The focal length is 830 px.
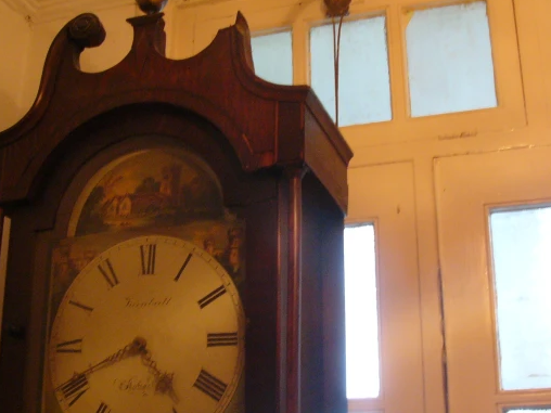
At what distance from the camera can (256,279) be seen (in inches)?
45.8

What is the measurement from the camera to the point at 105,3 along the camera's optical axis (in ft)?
6.42

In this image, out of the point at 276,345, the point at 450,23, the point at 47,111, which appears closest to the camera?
the point at 276,345

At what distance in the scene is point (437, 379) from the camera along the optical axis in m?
1.49

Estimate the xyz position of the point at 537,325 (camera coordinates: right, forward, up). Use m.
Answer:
(0.48, 1.50, -0.22)

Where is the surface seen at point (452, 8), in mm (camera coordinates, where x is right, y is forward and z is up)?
(375, 1763, 420)

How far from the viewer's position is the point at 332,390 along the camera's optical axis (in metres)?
1.30

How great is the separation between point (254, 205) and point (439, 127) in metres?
0.59

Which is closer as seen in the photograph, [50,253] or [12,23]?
[50,253]

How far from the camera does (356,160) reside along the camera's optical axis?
167 centimetres

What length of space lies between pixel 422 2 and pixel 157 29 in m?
0.67

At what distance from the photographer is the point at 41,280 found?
129 centimetres

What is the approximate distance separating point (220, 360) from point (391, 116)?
0.75 meters

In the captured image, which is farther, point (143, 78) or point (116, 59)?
point (116, 59)

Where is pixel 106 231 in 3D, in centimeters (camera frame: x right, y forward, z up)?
(-26, 129, -4)

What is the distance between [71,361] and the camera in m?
1.23

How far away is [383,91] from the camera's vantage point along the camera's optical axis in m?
1.75

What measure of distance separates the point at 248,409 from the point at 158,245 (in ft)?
0.95

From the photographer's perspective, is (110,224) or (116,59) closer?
(110,224)

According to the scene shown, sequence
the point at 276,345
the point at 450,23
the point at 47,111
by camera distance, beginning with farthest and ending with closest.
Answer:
1. the point at 450,23
2. the point at 47,111
3. the point at 276,345

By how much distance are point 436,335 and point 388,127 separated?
439 mm

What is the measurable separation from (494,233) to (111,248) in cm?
73

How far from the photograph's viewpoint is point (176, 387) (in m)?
1.16
